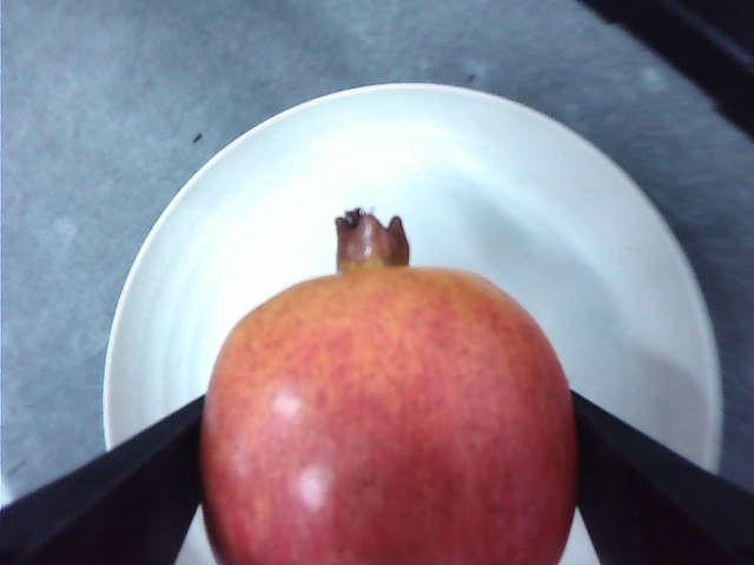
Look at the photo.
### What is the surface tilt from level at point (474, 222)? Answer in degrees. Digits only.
18

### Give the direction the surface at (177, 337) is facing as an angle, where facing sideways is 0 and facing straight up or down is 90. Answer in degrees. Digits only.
39

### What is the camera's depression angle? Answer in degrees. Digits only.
74

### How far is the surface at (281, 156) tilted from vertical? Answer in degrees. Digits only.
42

